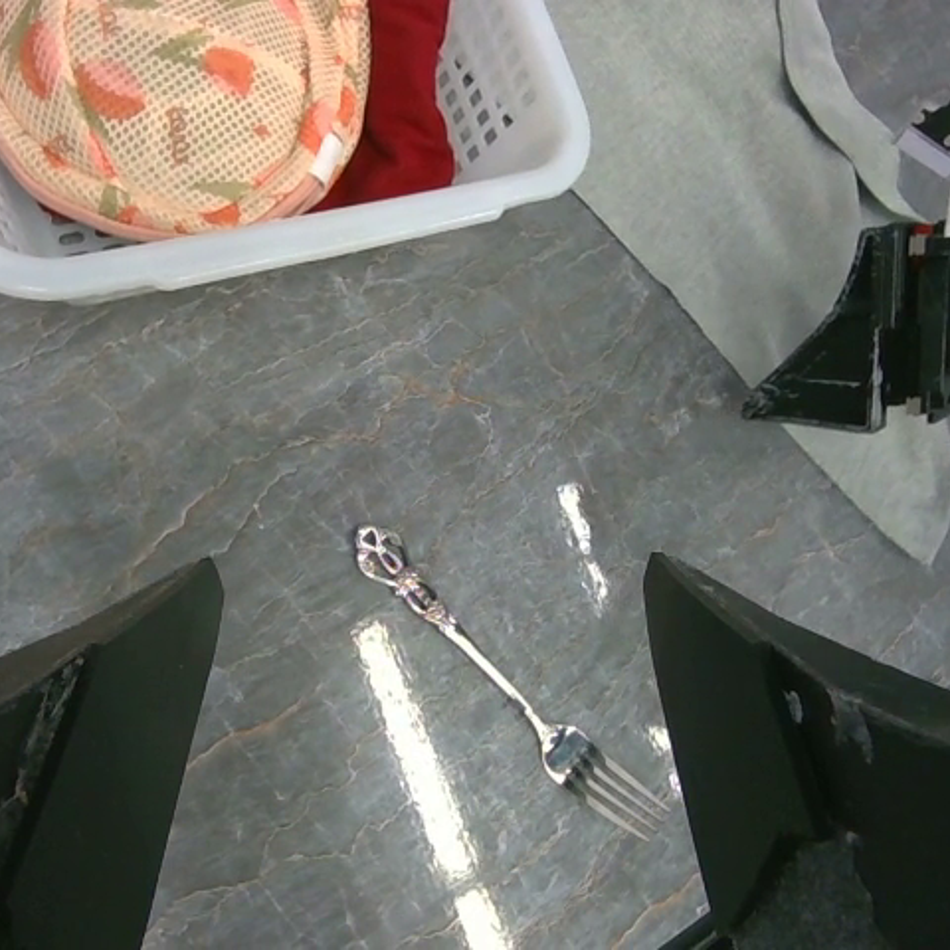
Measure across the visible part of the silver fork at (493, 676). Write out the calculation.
Actual size ≈ 21.4 cm
Edges: (357, 539), (649, 832)
Apparent size = √((649 - 357)² + (832 - 539)²) = 414 px
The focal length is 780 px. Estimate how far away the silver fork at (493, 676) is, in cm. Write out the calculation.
Distance from the camera = focal length × actual size / apparent size = 780 × 21.4 / 414 = 40.3 cm
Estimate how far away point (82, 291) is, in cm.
24.5
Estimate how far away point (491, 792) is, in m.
0.370
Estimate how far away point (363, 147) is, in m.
0.370
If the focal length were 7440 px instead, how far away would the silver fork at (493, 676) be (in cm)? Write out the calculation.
Distance from the camera = focal length × actual size / apparent size = 7440 × 21.4 / 414 = 384.6 cm
